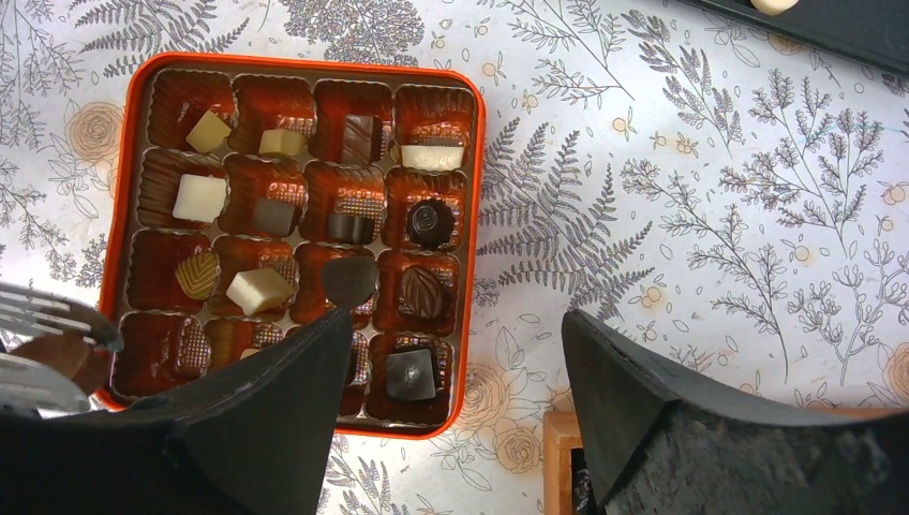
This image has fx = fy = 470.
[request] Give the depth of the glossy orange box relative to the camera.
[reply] 265 mm.
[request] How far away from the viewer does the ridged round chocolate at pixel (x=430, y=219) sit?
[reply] 267 mm.
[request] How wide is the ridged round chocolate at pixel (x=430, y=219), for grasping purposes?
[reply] 27 mm.
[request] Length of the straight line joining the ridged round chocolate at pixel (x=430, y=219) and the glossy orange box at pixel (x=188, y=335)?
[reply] 155 mm.
